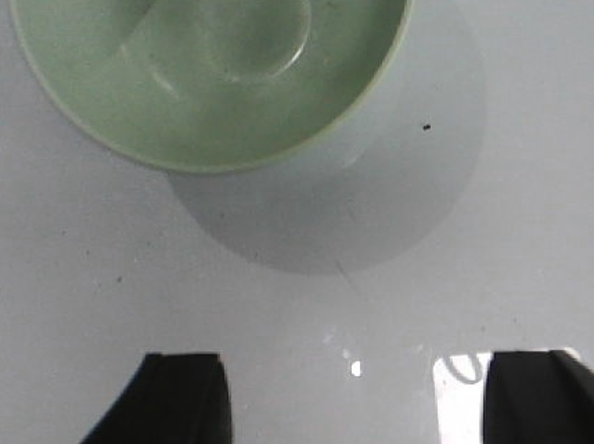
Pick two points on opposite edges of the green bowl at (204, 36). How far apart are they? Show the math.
Actual size ≈ 12.7 cm
Opposite edges: (20, 38), (399, 38)
Size in pixels = 399 − 20 = 379 px
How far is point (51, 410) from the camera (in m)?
0.28
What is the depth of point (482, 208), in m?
0.28
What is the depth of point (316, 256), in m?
0.28
